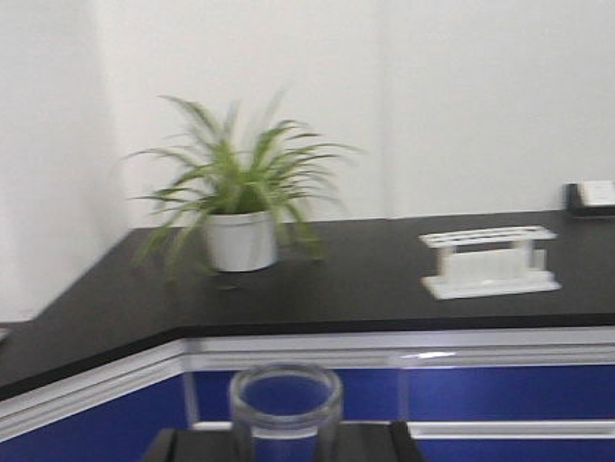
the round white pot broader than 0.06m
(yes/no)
yes
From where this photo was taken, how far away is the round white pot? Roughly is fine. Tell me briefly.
The scene depth at the round white pot is 1.4m.
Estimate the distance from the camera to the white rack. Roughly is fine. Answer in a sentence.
The white rack has a depth from the camera of 1.2m.
